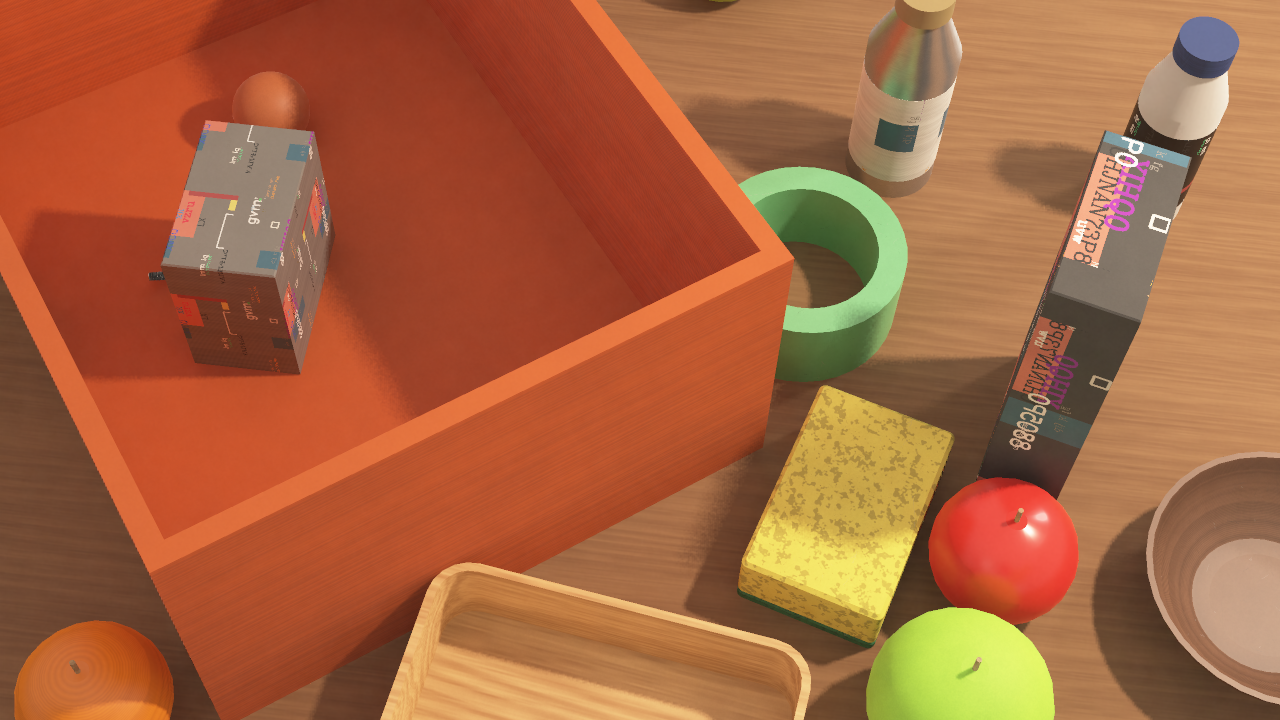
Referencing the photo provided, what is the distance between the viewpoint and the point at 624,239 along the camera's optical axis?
95.0 centimetres

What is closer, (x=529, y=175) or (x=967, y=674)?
(x=967, y=674)

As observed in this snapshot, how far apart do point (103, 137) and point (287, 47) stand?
4.68 inches

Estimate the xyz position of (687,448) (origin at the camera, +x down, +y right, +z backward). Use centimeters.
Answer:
(4.3, 2.3, -88.3)

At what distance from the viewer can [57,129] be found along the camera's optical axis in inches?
40.45

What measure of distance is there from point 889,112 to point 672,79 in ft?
0.511

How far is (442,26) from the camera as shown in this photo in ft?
3.526

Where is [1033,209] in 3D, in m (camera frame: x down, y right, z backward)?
(-0.085, 0.221, -1.017)

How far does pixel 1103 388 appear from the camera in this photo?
79.7cm

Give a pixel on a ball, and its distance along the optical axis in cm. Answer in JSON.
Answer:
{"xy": [271, 102], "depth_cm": 99.0}

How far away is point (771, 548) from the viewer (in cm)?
86.1

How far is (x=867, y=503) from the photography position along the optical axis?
875mm

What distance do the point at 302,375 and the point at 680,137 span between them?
0.255m

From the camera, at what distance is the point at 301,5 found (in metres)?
1.079

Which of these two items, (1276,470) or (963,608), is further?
(1276,470)

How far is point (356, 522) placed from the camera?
0.761m

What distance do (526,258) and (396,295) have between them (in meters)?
0.074

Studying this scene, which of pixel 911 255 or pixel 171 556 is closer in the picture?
pixel 171 556
